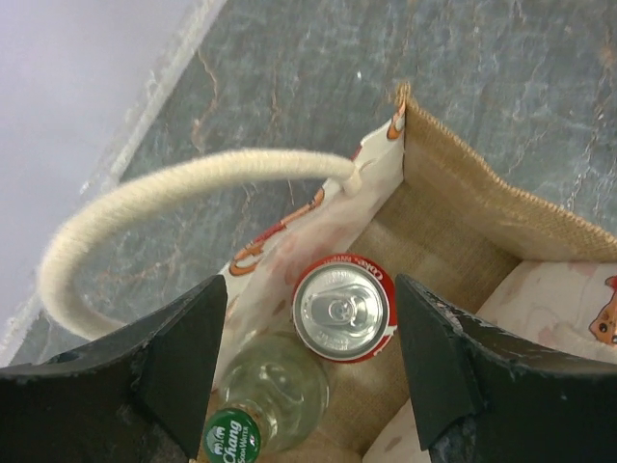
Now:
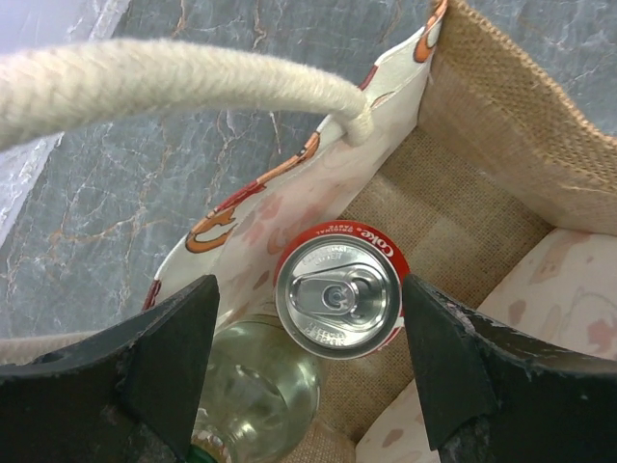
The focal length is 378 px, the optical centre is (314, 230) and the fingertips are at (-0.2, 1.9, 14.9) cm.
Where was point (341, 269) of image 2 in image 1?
[343, 289]
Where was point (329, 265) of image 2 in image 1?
[333, 286]
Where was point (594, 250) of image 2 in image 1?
[541, 273]
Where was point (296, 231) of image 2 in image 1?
[308, 265]
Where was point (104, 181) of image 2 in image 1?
[146, 229]
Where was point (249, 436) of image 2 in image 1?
[272, 423]
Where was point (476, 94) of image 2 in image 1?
[434, 160]
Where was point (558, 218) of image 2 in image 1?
[517, 250]
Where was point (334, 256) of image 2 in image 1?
[337, 279]
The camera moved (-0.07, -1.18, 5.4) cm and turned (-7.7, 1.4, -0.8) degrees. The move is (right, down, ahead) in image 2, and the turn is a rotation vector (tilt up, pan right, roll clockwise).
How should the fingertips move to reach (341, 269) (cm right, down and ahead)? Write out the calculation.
Match in image 1: (343, 289)
Lens distortion: small
Corrected for the turn = (343, 289) rotated by (7.7, -1.4, 0.8) degrees = (333, 238)
Parallax in y = 238 - 269 = -31 px
Pixels from centre = 238 - 230 = 8 px
Depth = (focal length * move down - pixels from centre * move ahead) / parallax = (378 * (-1.18) - 8 * 5.4) / (-31) = (-446.04 - 43.2) / (-31) = -489.24 / (-31) = 15.8 cm
Right of the camera = (x - centre x) * depth / focal length = (341 - 314) * 15.8 / 378 = 1.1 cm
Down from the camera = (y - centre y) * depth / focal length = (269 - 230) * 15.8 / 378 = 1.6 cm
From the fingertips = (right, down, depth) - fingertips = (1.1, 1.6, 15.8) - (-0.2, 1.9, 14.9) = (1.3, -0.3, 0.9) cm
Between the fingers? maybe
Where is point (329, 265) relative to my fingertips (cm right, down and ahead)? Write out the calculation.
Match in image 1: (333, 286)
Lens distortion: small
Corrected for the turn = (333, 286) rotated by (7.7, -1.4, 0.8) degrees = (323, 235)
Parallax in y = 235 - 265 = -30 px
Pixels from centre = 235 - 230 = 5 px
Depth = (focal length * move down - pixels from centre * move ahead) / parallax = (378 * (-1.18) - 5 * 5.4) / (-30) = (-446.04 - 27) / (-30) = -473.04 / (-30) = 15.8 cm
Right of the camera = (x - centre x) * depth / focal length = (329 - 314) * 15.8 / 378 = 0.6 cm
Down from the camera = (y - centre y) * depth / focal length = (265 - 230) * 15.8 / 378 = 1.5 cm
From the fingertips = (right, down, depth) - fingertips = (0.6, 1.5, 15.8) - (-0.2, 1.9, 14.9) = (0.8, -0.4, 0.9) cm
Between the fingers? maybe
